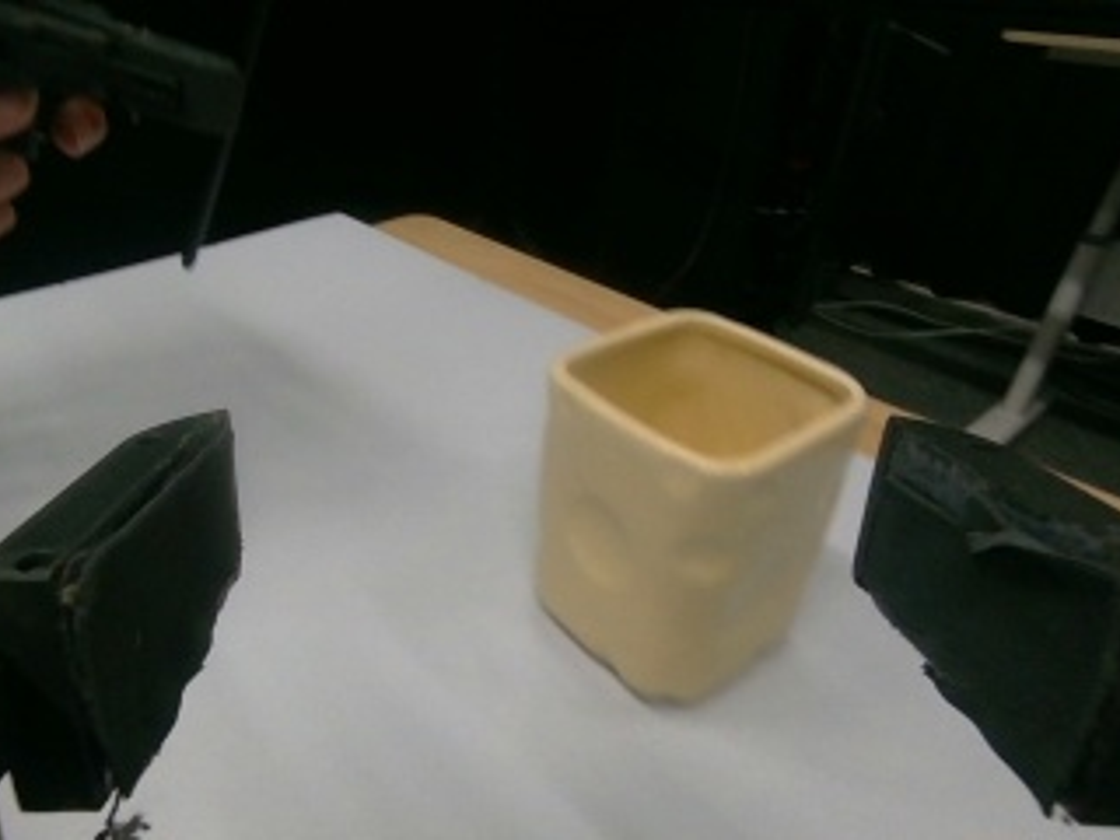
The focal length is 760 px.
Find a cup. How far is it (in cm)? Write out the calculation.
Pixel: (701, 428)
Edge pixels: (616, 669), (731, 324)
Apparent size = √((731 - 616)² + (669 - 324)²) = 364 px
True size ≈ 13.1 cm
Distance = focal length · true size / apparent size = 760 · 13.1 / 364 = 27.4 cm
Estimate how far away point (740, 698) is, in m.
0.274
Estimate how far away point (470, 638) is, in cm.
29.7
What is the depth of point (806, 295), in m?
1.650
